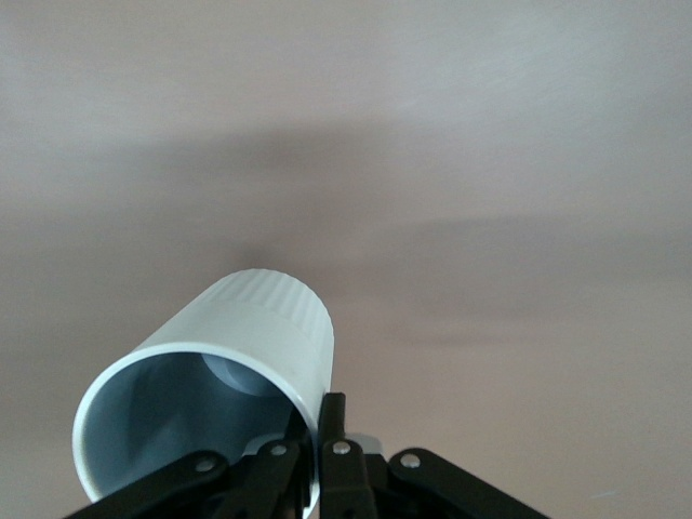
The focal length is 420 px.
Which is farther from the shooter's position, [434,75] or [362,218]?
[362,218]

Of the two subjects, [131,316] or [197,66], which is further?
[131,316]

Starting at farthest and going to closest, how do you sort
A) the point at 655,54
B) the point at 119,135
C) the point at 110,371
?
the point at 119,135, the point at 655,54, the point at 110,371

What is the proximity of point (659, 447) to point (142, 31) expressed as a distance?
20.79 inches

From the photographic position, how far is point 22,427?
16.73 inches

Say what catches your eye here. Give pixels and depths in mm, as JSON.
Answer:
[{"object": "cup", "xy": [234, 358], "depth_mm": 134}]

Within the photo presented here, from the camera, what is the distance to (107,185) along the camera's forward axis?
0.329m

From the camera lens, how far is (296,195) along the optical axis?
0.316 m

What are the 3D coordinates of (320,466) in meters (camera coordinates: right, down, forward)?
(-0.007, 0.054, 0.110)

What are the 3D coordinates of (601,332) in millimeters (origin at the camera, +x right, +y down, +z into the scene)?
(201, 57, 329)

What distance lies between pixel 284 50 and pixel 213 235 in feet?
0.484

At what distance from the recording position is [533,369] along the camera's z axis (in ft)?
1.136

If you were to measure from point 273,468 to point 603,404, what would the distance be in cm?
34.6

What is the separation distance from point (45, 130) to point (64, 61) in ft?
0.180

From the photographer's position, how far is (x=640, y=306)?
0.319m

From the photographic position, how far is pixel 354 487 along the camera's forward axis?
0.306 feet

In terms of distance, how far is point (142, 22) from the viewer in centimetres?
28.6

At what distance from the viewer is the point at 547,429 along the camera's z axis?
365mm
